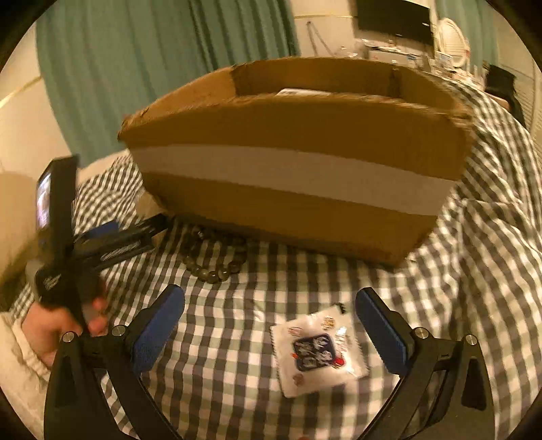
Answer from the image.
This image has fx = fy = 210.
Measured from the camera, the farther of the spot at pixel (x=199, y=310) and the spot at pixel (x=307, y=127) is the spot at pixel (x=199, y=310).
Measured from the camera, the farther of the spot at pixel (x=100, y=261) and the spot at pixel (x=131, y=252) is the spot at pixel (x=131, y=252).
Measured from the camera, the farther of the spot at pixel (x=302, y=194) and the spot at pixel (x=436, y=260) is the spot at pixel (x=436, y=260).
